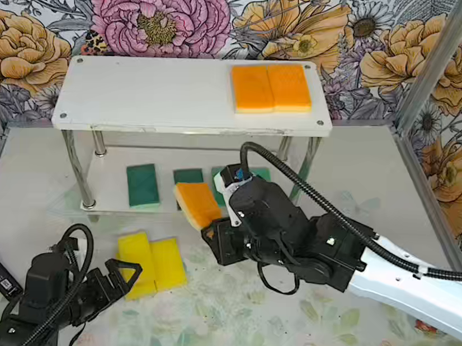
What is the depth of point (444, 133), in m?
1.109
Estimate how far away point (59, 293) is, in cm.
64.8
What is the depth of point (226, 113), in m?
0.791
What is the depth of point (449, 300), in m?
0.441
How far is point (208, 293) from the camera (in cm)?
91.7
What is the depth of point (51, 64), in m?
1.130
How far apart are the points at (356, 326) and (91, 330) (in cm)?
53.8
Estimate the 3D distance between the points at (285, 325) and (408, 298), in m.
0.451
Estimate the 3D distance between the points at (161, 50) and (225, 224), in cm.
61.1
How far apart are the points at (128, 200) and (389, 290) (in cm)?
62.1
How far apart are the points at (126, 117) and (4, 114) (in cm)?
66.1
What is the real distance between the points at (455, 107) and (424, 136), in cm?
15.4
